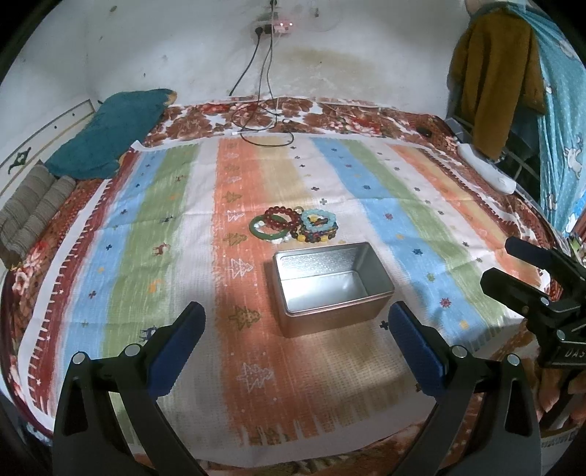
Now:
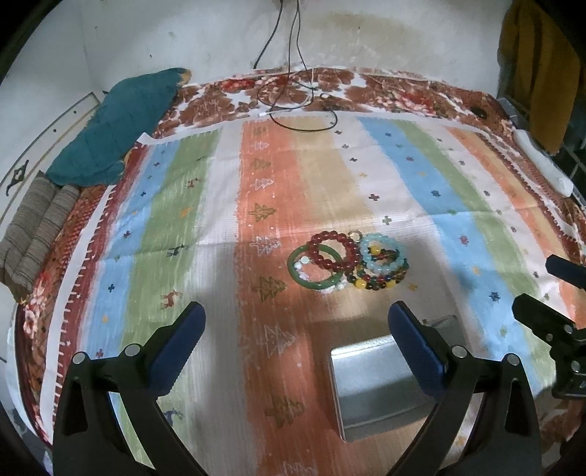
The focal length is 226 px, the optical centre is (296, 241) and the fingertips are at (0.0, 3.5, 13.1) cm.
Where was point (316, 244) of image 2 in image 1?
[270, 214]
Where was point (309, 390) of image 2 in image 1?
[263, 303]
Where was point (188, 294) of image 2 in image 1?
[175, 246]
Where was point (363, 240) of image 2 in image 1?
[304, 212]
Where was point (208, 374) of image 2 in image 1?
[187, 293]
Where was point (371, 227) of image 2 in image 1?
[311, 205]
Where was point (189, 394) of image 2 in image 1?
[169, 311]
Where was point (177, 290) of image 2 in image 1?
[166, 243]
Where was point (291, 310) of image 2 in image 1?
[251, 251]
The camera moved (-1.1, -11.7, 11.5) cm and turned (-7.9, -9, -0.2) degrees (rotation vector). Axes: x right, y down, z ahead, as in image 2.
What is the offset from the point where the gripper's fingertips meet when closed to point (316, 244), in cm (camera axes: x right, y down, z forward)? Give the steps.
Match in image 1: (270, 214)
Lens distortion: small
Corrected for the turn = (270, 214) rotated by (7.9, 9, 0.2) degrees = (306, 182)
Disparity in y = 182 − 244 = -62 px
Pixels from centre = 182 − 241 = -59 px
Depth = (focal length × move down − pixels from centre × move ahead) ÷ disparity = (226 × (-11.7) − (-59) × 11.5) ÷ (-62) = (-2644.2 − (-678.5)) ÷ (-62) = -1965.7 ÷ (-62) = 31.7 cm
Right of the camera = (x − centre x) × depth ÷ focal length = (316 − 296) × 31.7 ÷ 226 = 2.8 cm
Down from the camera = (y − centre y) × depth ÷ focal length = (244 − 241) × 31.7 ÷ 226 = 0.4 cm
From the fingertips = (right, down, depth) − fingertips = (2.8, 0.4, 31.7) − (0.0, 3.5, 13.1) = (2.8, -3.1, 18.6) cm
Between the fingers? no
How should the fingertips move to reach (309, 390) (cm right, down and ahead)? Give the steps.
Match in image 1: (263, 303)
Lens distortion: too large to triangulate
Estimated depth ≈ 20.2 cm
Right of the camera ≈ 1.4 cm
Down from the camera ≈ 15.9 cm
From the fingertips = (right, down, depth) − fingertips = (1.4, 15.9, 20.2) − (0.0, 3.5, 13.1) = (1.4, 12.4, 7.1) cm
Between the fingers? no
